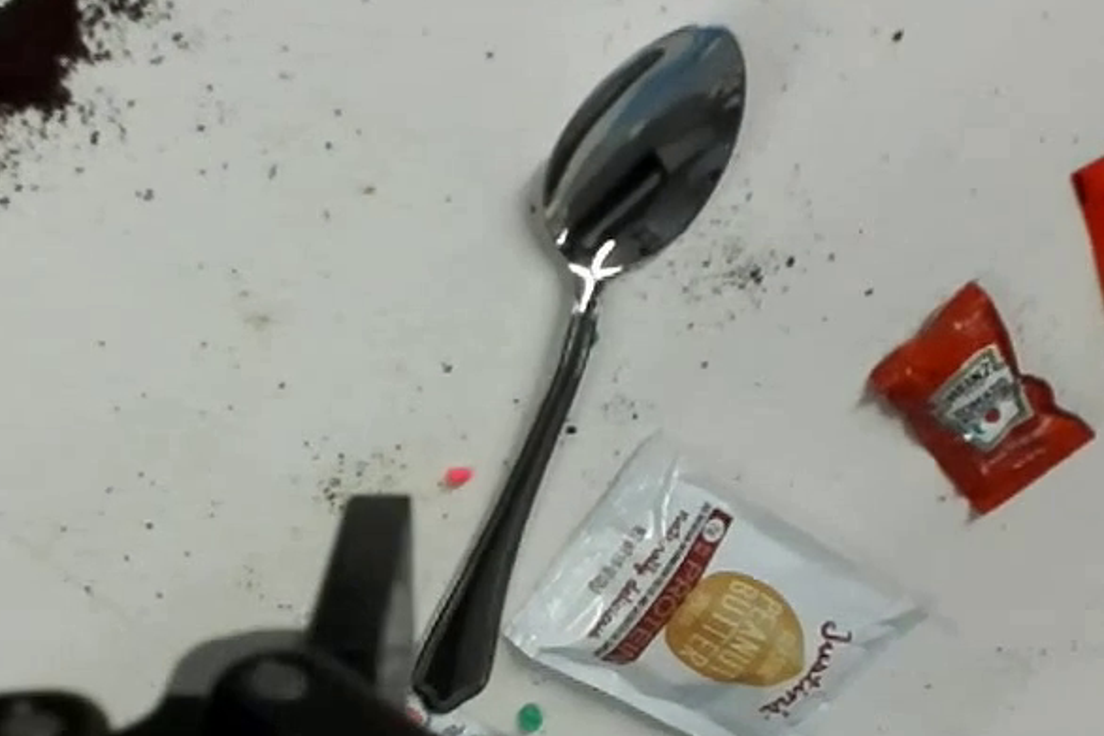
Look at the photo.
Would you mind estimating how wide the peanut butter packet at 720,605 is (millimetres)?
Somewhere near 67mm.

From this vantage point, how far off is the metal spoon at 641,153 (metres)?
Looks like 0.312m.

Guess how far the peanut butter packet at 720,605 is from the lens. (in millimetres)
Roughly 377mm.

